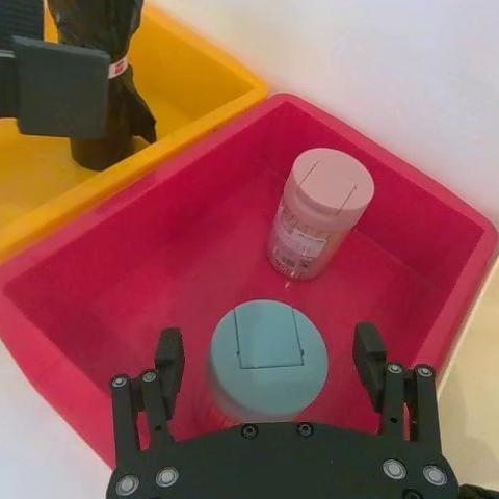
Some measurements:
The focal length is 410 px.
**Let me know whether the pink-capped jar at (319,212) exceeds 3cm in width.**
Yes

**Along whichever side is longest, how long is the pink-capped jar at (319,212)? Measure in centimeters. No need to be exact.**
9

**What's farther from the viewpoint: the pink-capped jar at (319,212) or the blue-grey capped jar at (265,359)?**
pink-capped jar

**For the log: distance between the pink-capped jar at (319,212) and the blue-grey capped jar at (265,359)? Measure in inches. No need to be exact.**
4

